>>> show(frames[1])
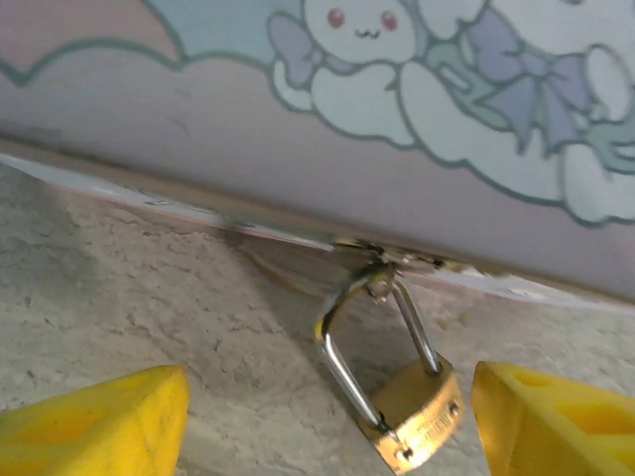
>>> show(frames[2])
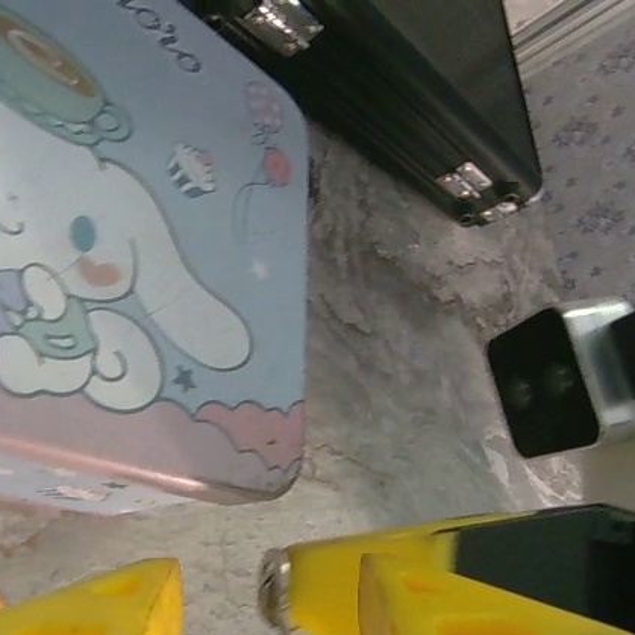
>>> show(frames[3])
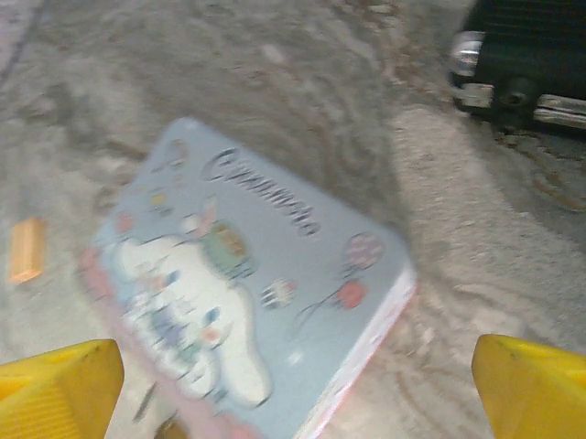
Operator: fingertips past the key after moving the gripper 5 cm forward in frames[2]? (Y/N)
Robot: Y
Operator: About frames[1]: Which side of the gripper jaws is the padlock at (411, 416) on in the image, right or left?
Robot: Right
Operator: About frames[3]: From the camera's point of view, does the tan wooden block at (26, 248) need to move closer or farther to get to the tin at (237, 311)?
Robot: Closer
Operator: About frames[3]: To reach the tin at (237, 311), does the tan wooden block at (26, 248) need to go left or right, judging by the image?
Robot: Right
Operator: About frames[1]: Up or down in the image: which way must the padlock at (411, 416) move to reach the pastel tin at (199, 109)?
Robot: Up
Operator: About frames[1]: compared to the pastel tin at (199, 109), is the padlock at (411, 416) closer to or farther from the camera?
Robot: Farther
